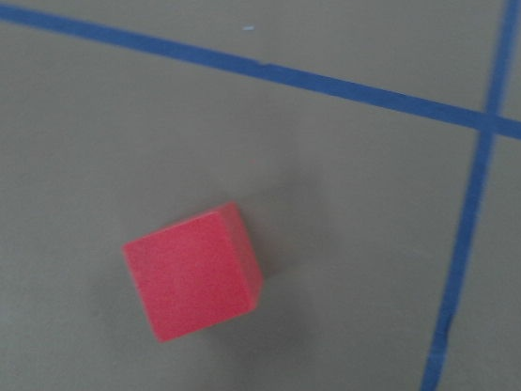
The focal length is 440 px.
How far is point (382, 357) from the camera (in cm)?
24.8
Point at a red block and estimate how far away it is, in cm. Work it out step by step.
Location: (194, 271)
Endpoints: (177, 223), (215, 322)
Size in pixels = √((215 - 177)² + (322 - 223)²) = 106 px
True size ≈ 4.7 cm
Distance = focal length · true size / size in pixels = 440 · 4.7 / 106 = 19.5 cm
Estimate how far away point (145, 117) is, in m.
0.246
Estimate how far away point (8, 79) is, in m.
0.246
